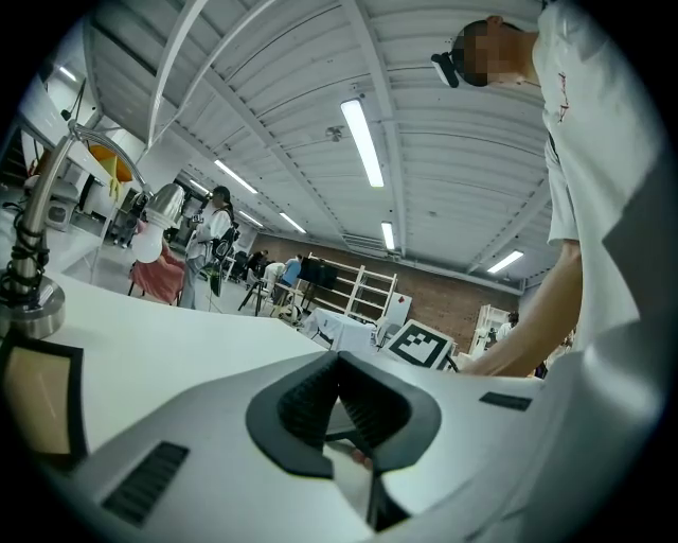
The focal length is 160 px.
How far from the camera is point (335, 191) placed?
302.9cm

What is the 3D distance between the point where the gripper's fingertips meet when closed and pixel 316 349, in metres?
0.431

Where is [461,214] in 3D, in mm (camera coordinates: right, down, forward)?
(2080, -924, 2221)

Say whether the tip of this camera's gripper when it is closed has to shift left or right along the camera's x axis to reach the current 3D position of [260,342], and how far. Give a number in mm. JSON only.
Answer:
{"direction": "left", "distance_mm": 211}

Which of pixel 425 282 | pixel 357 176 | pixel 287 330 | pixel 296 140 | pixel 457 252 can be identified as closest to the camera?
pixel 287 330

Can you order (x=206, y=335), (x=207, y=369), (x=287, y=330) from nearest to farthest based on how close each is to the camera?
(x=207, y=369), (x=206, y=335), (x=287, y=330)

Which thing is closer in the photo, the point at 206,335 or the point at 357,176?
the point at 206,335

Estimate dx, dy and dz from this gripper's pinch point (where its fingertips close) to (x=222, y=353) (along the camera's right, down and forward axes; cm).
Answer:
(-23.1, 11.1, 14.1)

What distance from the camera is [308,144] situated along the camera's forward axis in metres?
2.037

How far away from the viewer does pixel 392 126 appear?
122.3 centimetres

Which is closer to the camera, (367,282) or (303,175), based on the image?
(303,175)

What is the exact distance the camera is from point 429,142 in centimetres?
137.7

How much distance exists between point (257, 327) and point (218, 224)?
138.3 centimetres

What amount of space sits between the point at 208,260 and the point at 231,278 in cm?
360.4

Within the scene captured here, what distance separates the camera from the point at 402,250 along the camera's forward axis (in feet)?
13.386

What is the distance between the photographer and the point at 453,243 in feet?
10.142

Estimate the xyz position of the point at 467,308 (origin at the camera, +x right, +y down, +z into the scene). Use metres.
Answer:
(3.533, 1.047, 3.584)

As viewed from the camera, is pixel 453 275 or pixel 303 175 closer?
pixel 303 175

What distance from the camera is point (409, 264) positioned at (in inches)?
166.85

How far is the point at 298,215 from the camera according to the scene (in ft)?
14.846

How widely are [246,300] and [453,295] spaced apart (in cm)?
498.3

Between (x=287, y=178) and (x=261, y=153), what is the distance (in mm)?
760

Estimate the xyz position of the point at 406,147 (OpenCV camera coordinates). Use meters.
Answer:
(0.833, -1.480, 1.580)

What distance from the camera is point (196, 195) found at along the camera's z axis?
383.8 centimetres

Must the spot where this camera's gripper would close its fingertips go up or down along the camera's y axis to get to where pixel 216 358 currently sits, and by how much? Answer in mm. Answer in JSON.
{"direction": "down", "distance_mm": 108}

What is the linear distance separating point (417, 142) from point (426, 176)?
1.795 ft

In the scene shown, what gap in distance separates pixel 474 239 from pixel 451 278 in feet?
5.235
